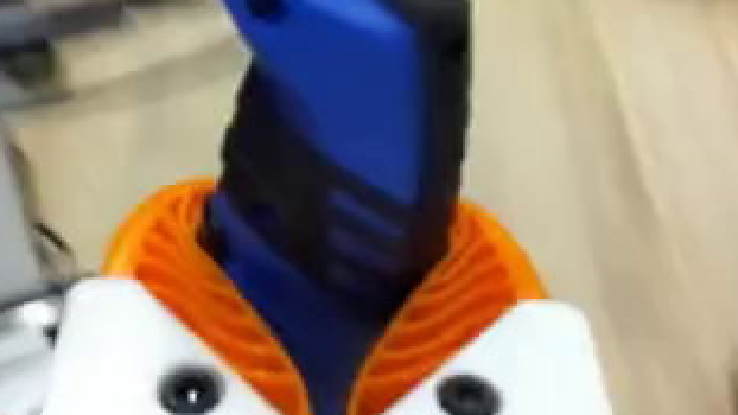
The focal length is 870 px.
* **direct distance the surface at (207, 41)–the surface at (361, 330) (millimeters):** 590
* **depth at the surface at (207, 41) (millimeters):** 718
* **farther-by the surface at (535, 81) vs the surface at (361, 330) (millimeters):** 513
* **the surface at (231, 224) depth (from camera) (millimeters):** 168
* **estimated depth of the surface at (350, 84) (millimeters):** 149
* **the surface at (630, 392) depth estimate (millimeters):** 531
